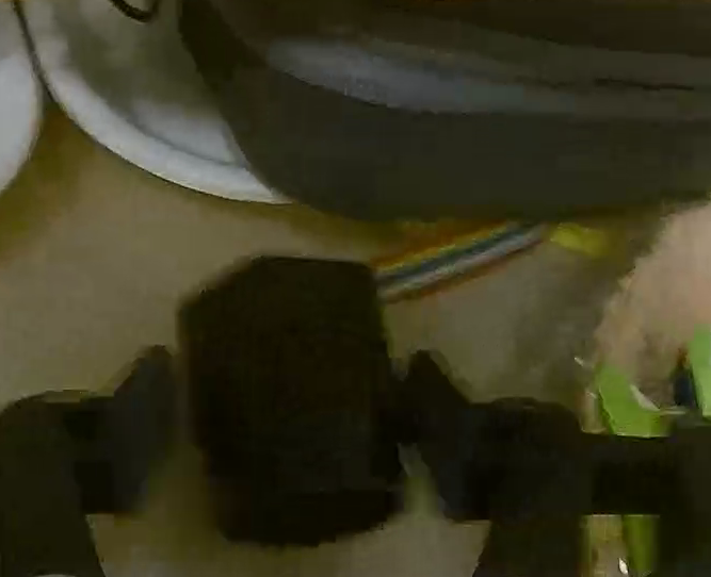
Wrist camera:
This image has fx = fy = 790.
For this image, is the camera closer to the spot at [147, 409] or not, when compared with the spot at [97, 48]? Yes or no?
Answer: yes
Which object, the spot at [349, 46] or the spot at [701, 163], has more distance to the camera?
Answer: spot at [701, 163]
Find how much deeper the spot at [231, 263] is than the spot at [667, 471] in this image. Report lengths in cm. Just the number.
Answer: 9.8
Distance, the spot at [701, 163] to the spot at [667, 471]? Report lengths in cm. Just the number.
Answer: 12.5
